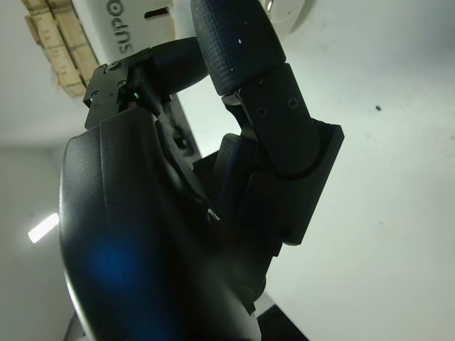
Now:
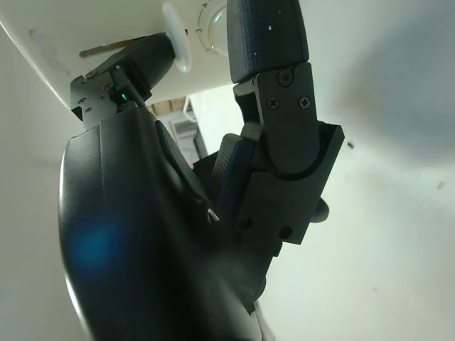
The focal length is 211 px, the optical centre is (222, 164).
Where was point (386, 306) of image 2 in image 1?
[392, 229]
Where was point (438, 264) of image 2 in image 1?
[440, 188]
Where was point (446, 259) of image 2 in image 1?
[447, 183]
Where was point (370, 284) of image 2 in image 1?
[381, 214]
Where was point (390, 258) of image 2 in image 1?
[402, 191]
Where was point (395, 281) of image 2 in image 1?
[403, 207]
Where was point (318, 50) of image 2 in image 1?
[366, 30]
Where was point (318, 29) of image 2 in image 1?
[369, 13]
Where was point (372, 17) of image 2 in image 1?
[418, 11]
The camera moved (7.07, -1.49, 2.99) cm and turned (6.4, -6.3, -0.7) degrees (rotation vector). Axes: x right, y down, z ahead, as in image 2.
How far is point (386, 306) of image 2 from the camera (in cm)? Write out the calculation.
Match in image 1: (392, 229)
Lens distortion: small
Without the rotation = (392, 229) rotated by (-6.4, 6.3, 0.7) degrees = (443, 267)
Parallax in x = 443 − 386 = 57 px
Pixels from centre = 443 − 222 = 221 px
Depth = (focal length × move right − pixels from centre × move ahead) ÷ parallax = (211 × 7.07 − 221 × 2.99) ÷ 57 = (1491.77 − 660.79) ÷ 57 = 830.98 ÷ 57 = 14.6 cm
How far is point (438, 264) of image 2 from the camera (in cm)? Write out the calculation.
Match in image 1: (440, 188)
Lens distortion: too large to triangulate
Estimated depth ≈ 10.5 cm
